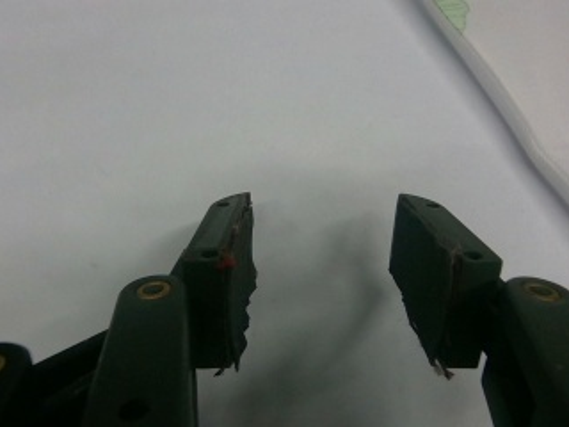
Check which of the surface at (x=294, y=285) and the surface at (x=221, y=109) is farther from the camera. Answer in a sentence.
Between the surface at (x=294, y=285) and the surface at (x=221, y=109), the greater distance from the camera belongs to the surface at (x=221, y=109).
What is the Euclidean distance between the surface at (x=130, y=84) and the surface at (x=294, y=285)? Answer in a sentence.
The Euclidean distance from the surface at (x=130, y=84) to the surface at (x=294, y=285) measures 10.1 cm.
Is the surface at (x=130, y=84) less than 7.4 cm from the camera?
nope
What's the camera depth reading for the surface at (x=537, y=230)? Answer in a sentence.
Relative to the camera, the surface at (x=537, y=230) sits at a depth of 13.6 cm.
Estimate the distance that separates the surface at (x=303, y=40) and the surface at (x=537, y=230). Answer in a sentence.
In the real scene, the surface at (x=303, y=40) and the surface at (x=537, y=230) are separated by 11.9 cm, point to point.
